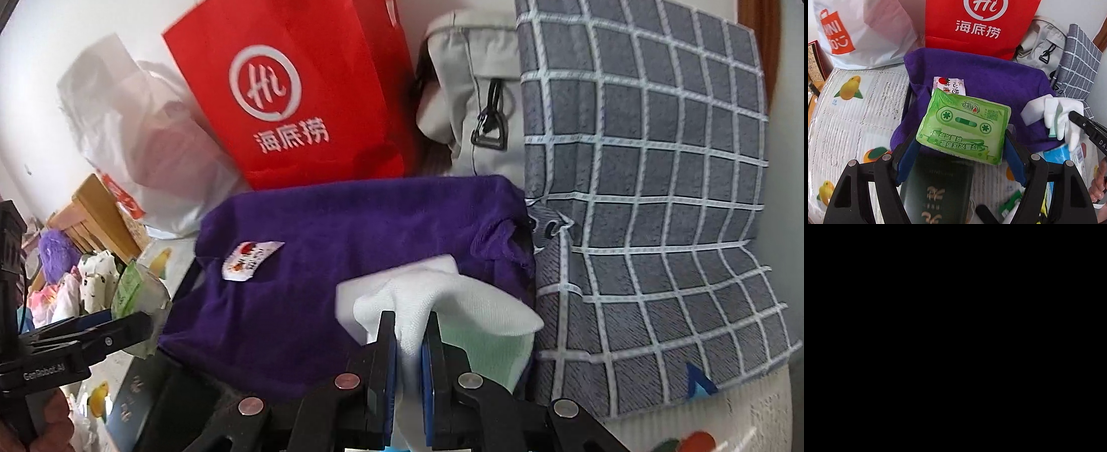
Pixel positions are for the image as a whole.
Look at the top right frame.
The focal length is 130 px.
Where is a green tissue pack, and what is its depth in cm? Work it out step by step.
Position in the image: (965, 126)
Endpoints: (956, 156), (971, 97)
Apparent size = √((971 − 956)² + (156 − 97)²) = 61 px
True size ≈ 5.0 cm
Depth = focal length × true size ÷ apparent size = 130 × 5.0 ÷ 61 = 10.7 cm
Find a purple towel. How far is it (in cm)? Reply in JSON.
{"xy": [994, 82], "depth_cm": 28.7}
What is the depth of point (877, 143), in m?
0.173
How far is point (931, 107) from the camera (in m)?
0.105
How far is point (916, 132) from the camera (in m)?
0.101
